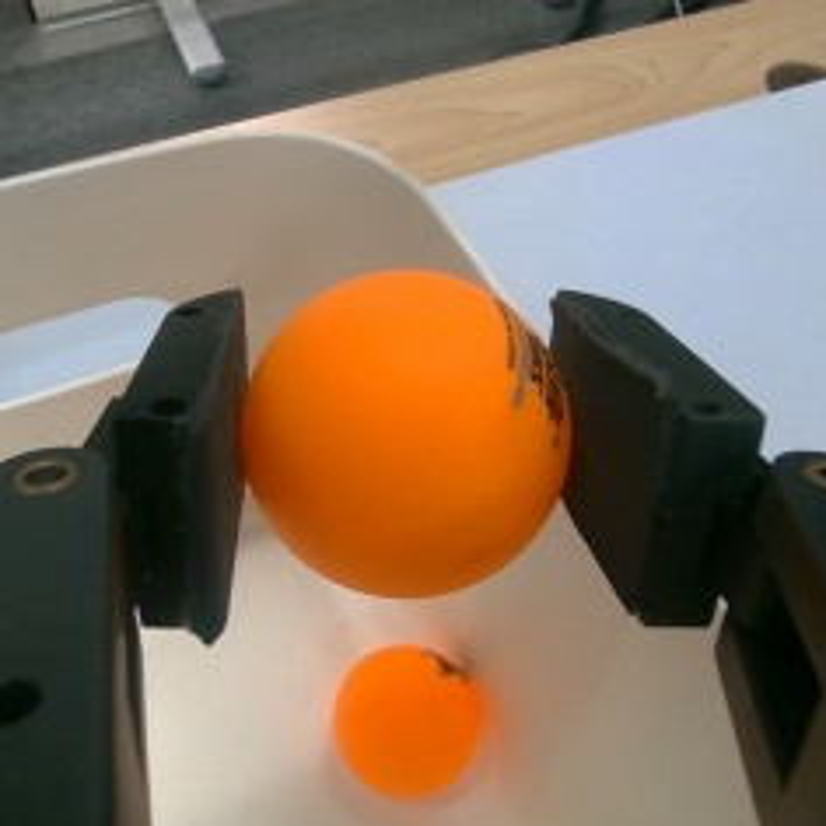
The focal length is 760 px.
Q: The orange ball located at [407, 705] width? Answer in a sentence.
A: The orange ball located at [407, 705] is roughly 1.6 in across.
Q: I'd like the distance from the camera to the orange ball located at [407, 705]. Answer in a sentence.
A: In this image, the depth of the orange ball located at [407, 705] is roughly 8.4 in.
